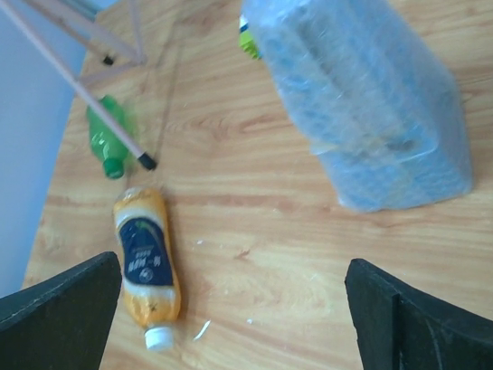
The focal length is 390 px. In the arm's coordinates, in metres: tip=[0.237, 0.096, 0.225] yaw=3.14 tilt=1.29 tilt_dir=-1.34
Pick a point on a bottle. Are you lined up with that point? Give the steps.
Bottle: pixel (151, 285)
Spot straight below the gripper: (410, 305)
Gap right in the image ≈ -0.266 m
Gap up in the image ≈ 0.036 m
Image right, in the arm's axes = (cos(yaw), sin(yaw)) = (cos(3.14), sin(3.14)) = (-1.000, 0.002)
Image up, in the arm's axes = (-sin(yaw), cos(yaw)) = (-0.002, -1.000)
Move = gap right × image right + gap up × image up = -0.266 × (-1.000, 0.002) + 0.036 × (-0.002, -1.000) = (0.266, -0.037) m
Goal = tip + move = (0.237, 0.096) + (0.266, -0.037) = (0.503, 0.059) m
Length of the move = √(0.266² + (-0.037)²) = 0.269 m
Lined up (within 0.02 m)? 0.269 ≥ 0.02, so no
